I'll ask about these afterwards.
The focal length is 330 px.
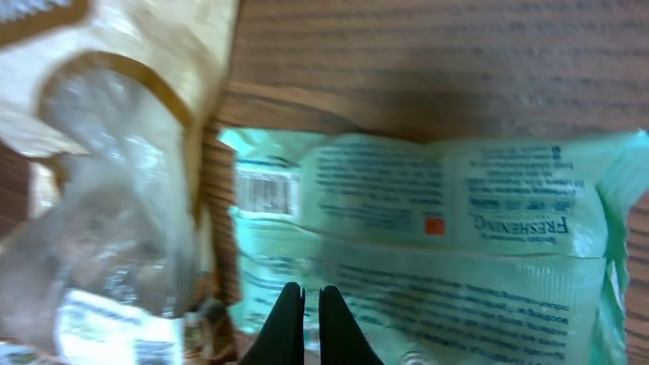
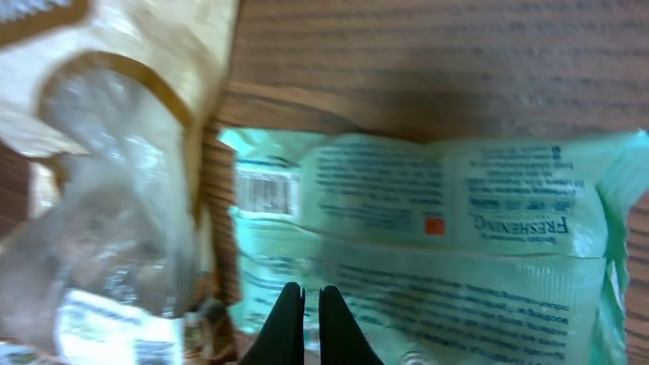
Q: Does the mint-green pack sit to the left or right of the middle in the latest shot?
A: right
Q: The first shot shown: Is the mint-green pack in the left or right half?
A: right
